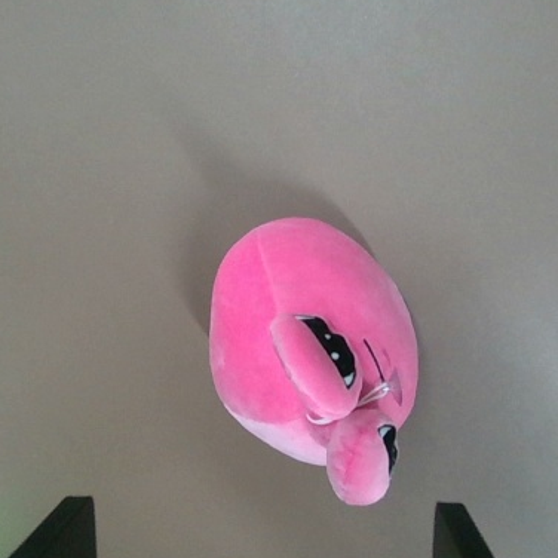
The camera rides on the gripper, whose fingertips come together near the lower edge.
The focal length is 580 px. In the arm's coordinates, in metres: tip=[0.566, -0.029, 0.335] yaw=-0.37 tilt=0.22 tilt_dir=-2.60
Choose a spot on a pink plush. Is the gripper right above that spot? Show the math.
Pink plush: at (315, 353)
Going straight down, the gripper lands at: (317, 368)
Error right in the picture ≈ -0.002 m
Error up in the picture ≈ 0.005 m
Picture right, in the arm's axes = (cos(yaw), sin(yaw)) = (cos(-0.37), sin(-0.37)) = (0.932, -0.362)
Picture up, in the arm's axes = (-sin(yaw), cos(yaw)) = (0.362, 0.932)
Move = error right × picture right + error up × picture up = -0.002 × (0.932, -0.362) + 0.005 × (0.362, 0.932) = (0.000, 0.005) m
New position = tip + move = (0.566, -0.029) + (0.000, 0.005) = (0.566, -0.024) m
Length of the move = √(0.000² + 0.005²) = 0.005 m
Lined up (within 0.02 m)? 0.005 < 0.02, so yes
